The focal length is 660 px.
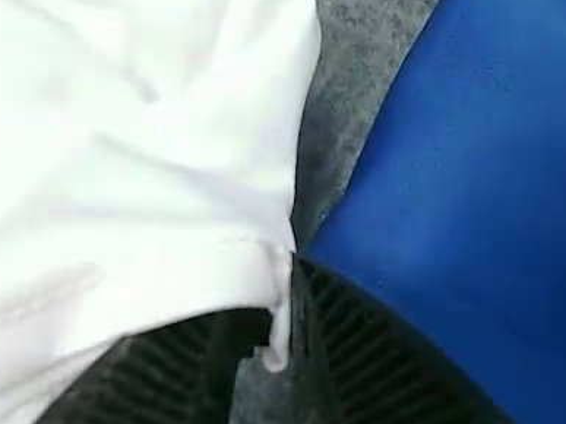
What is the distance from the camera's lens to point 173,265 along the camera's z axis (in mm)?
121

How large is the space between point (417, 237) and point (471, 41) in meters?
0.054

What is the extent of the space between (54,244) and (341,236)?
5.9 centimetres

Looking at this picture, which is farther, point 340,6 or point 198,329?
point 340,6

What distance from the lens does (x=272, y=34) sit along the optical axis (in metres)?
0.143

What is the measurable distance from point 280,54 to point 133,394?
7.8 centimetres

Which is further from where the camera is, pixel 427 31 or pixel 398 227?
pixel 427 31

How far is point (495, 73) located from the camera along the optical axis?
0.158 m

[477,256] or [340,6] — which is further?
[340,6]

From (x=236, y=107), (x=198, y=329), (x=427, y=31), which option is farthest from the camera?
(x=427, y=31)

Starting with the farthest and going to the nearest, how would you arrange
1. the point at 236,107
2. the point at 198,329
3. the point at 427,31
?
the point at 427,31, the point at 236,107, the point at 198,329

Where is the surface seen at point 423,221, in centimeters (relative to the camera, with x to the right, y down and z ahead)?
(3.1, 0.2, 14.4)

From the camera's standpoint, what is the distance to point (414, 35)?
181 mm

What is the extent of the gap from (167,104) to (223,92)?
12mm

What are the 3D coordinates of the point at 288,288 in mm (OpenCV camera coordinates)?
(1, 15, 129)

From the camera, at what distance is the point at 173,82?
0.461 ft

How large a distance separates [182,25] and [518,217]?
8.5 cm

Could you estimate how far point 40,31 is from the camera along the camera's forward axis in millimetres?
137

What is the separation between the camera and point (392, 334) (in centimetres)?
10.6

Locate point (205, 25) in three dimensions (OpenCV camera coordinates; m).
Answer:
(-0.017, -0.040, 0.144)

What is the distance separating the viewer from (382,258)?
143 millimetres

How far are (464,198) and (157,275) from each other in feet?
0.228

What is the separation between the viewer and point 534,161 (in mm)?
150
